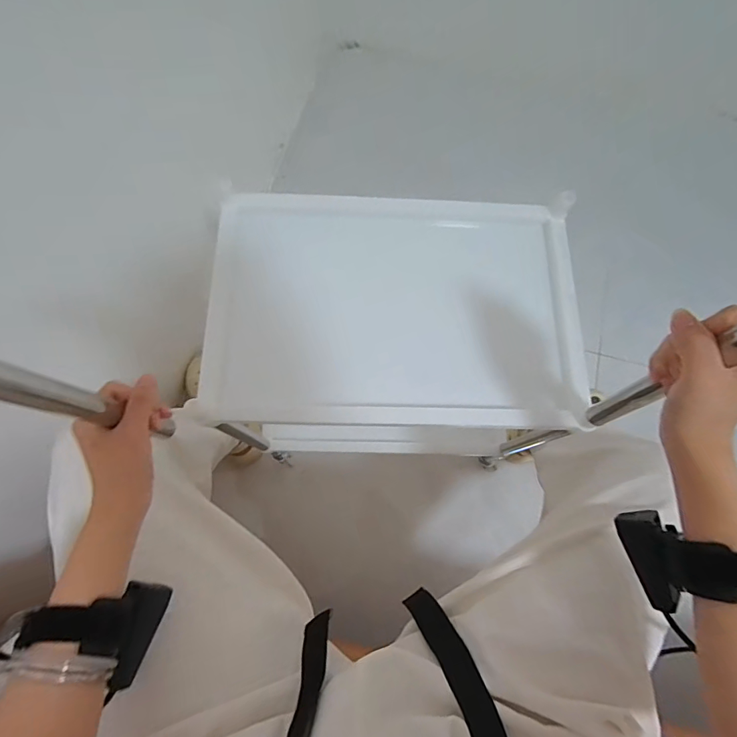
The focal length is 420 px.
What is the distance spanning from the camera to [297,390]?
1.716 feet

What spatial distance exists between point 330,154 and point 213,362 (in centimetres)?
72.8

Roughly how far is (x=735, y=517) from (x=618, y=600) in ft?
0.511

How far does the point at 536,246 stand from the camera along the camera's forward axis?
55.4 cm

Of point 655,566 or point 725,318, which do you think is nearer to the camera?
point 725,318

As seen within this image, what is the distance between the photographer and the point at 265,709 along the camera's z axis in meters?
0.343

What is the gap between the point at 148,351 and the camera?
0.595 meters

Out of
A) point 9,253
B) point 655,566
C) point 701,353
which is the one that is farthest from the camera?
point 9,253

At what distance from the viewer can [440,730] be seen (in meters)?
0.317

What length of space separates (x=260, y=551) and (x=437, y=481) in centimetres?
55.7

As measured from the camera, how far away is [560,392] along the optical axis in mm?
496

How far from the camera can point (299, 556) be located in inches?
37.76

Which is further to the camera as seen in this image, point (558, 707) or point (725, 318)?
point (558, 707)

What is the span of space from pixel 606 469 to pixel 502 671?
279mm

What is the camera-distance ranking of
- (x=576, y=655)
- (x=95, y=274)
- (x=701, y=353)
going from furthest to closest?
1. (x=95, y=274)
2. (x=576, y=655)
3. (x=701, y=353)

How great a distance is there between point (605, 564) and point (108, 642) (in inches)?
16.75

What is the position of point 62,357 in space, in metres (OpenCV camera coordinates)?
(-0.358, -0.013, 0.493)

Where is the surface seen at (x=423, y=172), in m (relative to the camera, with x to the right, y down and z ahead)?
(0.122, -0.436, 0.939)

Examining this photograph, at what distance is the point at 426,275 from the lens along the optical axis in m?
0.581

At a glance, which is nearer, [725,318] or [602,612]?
[725,318]

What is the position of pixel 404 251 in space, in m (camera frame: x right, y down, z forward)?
(0.051, -0.162, 0.586)

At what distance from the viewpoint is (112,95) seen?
0.588 m

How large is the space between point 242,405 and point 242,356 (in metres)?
0.065
